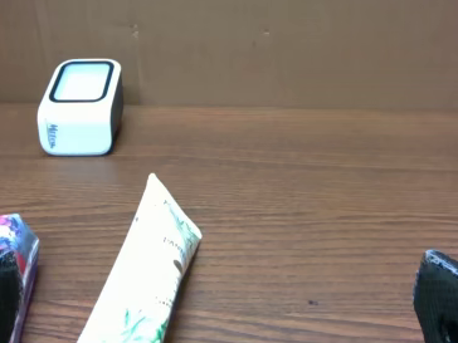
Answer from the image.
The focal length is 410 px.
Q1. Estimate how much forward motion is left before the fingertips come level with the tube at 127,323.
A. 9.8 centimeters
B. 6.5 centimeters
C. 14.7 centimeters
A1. A. 9.8 centimeters

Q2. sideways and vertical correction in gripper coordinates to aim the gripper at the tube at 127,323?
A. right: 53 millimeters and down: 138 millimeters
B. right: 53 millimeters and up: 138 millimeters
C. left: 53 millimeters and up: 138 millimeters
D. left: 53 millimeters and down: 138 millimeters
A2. D. left: 53 millimeters and down: 138 millimeters

